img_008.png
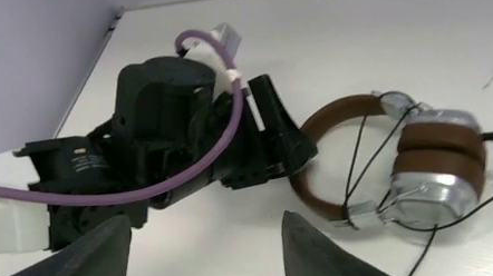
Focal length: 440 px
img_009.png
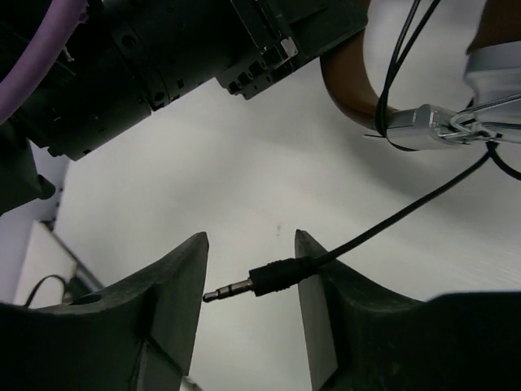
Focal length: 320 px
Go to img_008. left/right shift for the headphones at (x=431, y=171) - right 18cm
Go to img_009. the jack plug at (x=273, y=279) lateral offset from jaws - right 1cm
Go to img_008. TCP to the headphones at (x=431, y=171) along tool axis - 15cm
